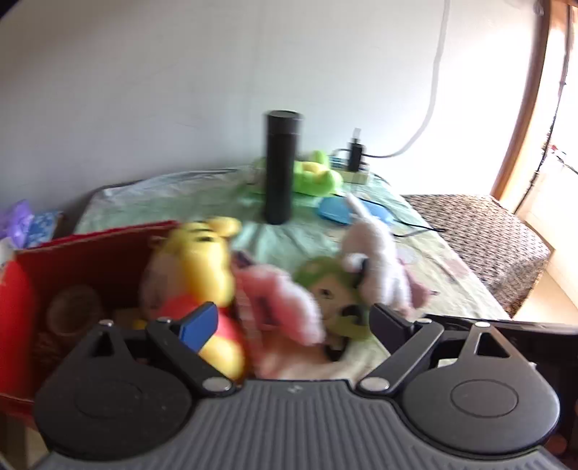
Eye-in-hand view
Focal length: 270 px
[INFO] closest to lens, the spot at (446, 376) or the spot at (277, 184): the spot at (446, 376)
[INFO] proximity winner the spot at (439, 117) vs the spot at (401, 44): the spot at (401, 44)
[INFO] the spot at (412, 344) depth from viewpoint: 8.2 cm
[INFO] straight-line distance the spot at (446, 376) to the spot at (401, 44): 85.1 cm
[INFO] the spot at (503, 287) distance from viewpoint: 75.5 cm
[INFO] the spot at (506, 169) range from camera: 109.1 cm
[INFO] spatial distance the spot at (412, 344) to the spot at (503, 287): 98.6 cm
